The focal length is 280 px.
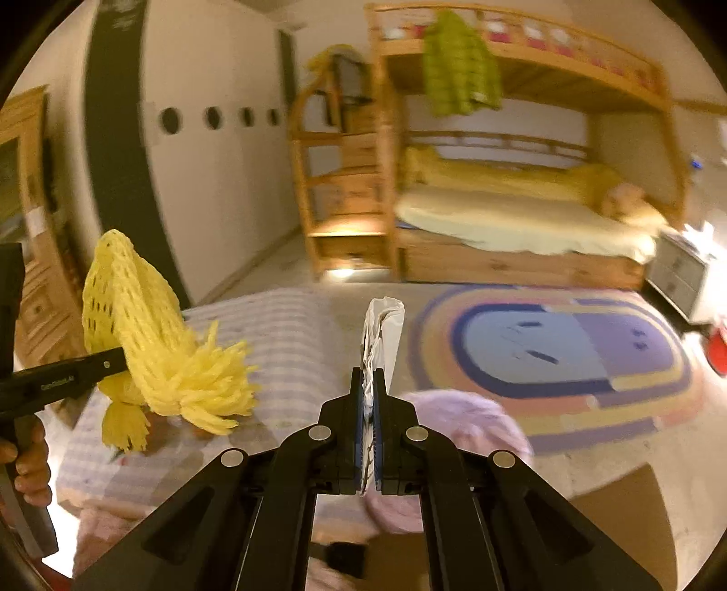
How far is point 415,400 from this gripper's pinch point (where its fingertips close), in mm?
375

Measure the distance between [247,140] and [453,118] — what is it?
5.827 feet

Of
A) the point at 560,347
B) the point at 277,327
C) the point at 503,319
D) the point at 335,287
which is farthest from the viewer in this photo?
the point at 335,287

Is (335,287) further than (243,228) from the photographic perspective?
No

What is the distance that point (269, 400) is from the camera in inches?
12.44

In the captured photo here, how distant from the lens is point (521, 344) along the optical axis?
93.4 cm

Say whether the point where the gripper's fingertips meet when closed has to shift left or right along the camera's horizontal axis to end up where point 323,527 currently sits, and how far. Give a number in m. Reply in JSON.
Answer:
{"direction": "left", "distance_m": 0.041}

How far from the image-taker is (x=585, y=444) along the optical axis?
541 mm

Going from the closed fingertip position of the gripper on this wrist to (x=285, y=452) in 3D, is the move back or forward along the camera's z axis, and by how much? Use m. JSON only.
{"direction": "back", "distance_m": 0.062}

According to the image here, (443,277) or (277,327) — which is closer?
(277,327)

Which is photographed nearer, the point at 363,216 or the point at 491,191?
the point at 363,216

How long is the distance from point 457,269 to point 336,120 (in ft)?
4.563

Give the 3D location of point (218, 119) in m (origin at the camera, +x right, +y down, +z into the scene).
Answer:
(-0.951, -1.212, 1.287)

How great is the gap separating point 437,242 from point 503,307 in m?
0.431

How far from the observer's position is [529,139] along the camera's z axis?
1920 millimetres

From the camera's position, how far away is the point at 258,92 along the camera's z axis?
1.573 metres

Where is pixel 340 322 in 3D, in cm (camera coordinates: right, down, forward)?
(-11.9, 5.5, 120.8)

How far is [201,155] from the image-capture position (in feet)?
4.095

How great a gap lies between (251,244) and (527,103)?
272.9 centimetres

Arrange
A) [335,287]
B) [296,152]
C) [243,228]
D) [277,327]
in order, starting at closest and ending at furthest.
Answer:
[277,327] < [296,152] < [335,287] < [243,228]

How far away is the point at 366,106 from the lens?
1.827 m

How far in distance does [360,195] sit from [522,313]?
112.8 cm

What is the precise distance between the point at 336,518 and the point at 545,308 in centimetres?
123.9

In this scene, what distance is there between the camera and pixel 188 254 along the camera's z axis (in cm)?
129.9

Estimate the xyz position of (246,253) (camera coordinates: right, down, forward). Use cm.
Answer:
(-85.5, -39.4, 182.3)

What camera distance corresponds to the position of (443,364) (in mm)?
921

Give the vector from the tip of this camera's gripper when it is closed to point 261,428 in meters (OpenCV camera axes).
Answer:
(-0.121, 0.097, 0.149)
